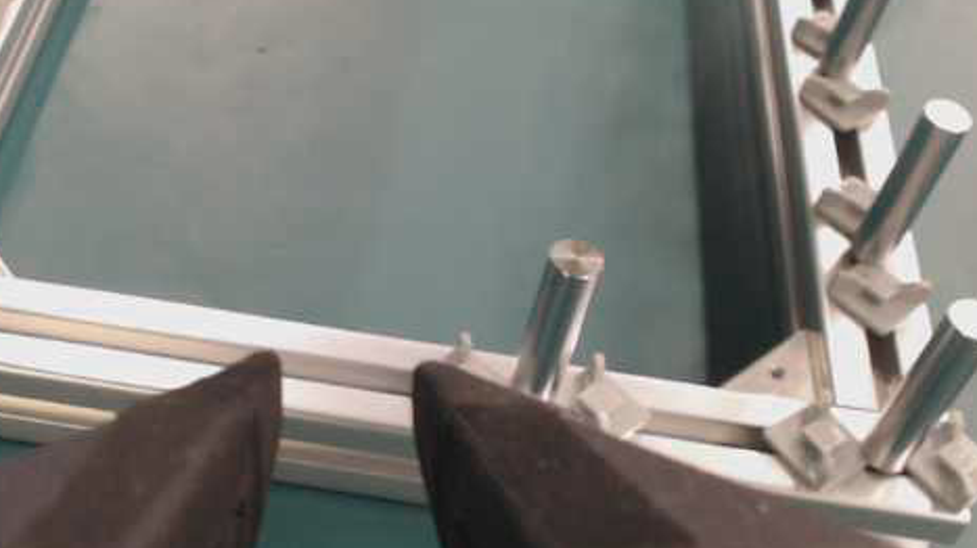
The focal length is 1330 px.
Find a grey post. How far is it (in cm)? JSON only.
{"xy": [967, 331], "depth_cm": 27.9}
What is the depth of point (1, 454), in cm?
33.5
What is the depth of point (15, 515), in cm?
9.1
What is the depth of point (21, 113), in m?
0.420
